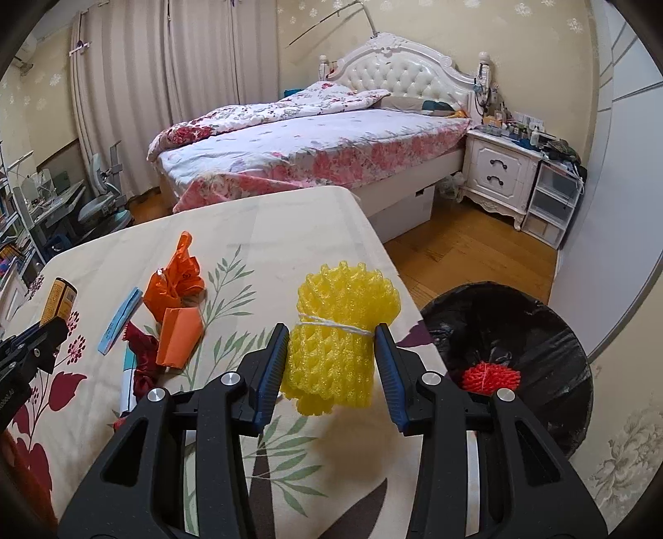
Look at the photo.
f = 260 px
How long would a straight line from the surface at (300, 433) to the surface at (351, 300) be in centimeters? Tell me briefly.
Just about 10.1 cm.

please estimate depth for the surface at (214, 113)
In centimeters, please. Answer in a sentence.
I'd say 158.3 cm.

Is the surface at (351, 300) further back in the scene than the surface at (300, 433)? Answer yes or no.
No.

